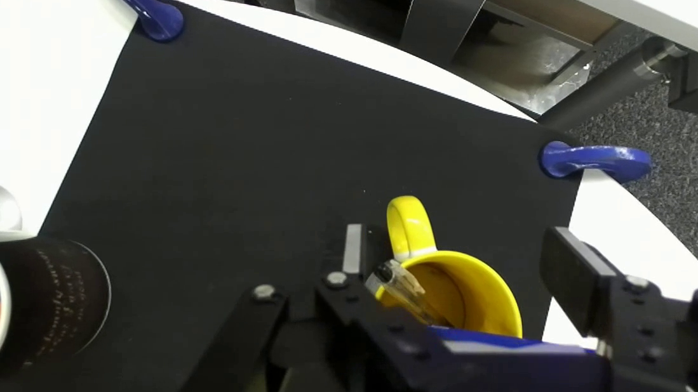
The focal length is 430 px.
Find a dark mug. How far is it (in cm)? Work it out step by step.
Position in the image: (49, 273)
Endpoints: (40, 236), (40, 362)
Apparent size = 362 - 236 = 126 px
Actual size ≈ 7.2 cm
Distance = focal length * actual size / apparent size = 430 * 7.2 / 126 = 24.6 cm
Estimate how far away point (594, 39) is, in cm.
67.2
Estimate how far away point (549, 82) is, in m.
0.805
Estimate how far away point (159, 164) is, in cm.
32.2
